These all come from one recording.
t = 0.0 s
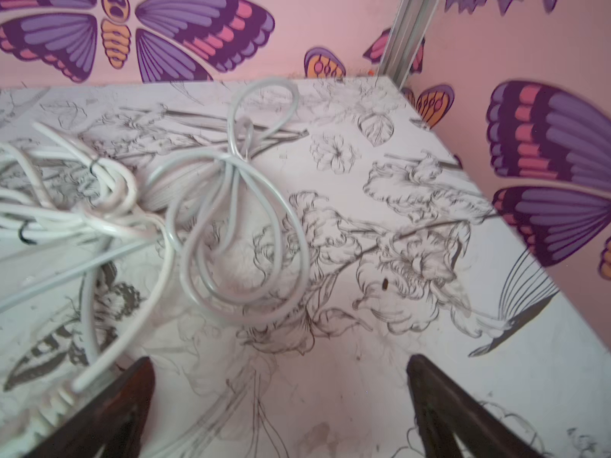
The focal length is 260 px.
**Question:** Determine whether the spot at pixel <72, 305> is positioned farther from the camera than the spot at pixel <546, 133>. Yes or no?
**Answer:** No.

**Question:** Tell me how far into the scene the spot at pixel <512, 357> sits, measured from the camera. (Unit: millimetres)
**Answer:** 202

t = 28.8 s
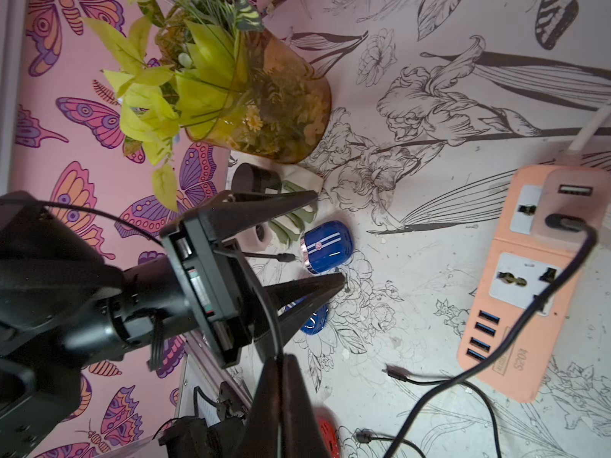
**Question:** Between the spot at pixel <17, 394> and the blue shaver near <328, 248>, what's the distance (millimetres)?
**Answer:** 288

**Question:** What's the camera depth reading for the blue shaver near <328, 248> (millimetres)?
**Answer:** 333

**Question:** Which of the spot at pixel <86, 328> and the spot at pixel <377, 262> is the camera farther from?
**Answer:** spot at pixel <377, 262>

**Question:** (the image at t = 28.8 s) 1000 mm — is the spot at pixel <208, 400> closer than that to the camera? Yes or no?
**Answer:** Yes.

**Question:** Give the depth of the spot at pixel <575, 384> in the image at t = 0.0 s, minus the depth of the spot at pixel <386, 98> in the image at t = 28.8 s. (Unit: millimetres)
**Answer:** -127

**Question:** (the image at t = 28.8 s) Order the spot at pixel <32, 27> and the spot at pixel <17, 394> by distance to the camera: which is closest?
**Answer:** spot at pixel <17, 394>

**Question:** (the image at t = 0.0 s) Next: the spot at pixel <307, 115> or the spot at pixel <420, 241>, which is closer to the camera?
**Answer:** spot at pixel <420, 241>

